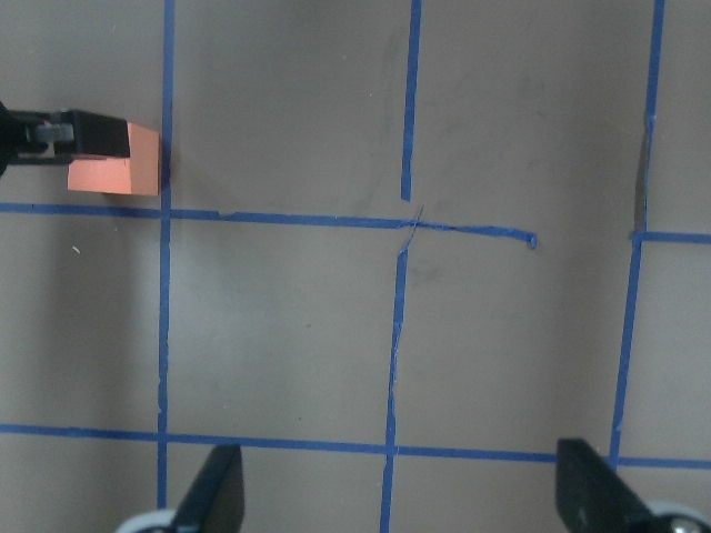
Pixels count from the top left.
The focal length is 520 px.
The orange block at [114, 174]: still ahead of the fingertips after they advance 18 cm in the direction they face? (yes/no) Yes.
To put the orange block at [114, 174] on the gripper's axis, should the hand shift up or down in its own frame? Up.
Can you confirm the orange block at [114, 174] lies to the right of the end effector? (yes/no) No.
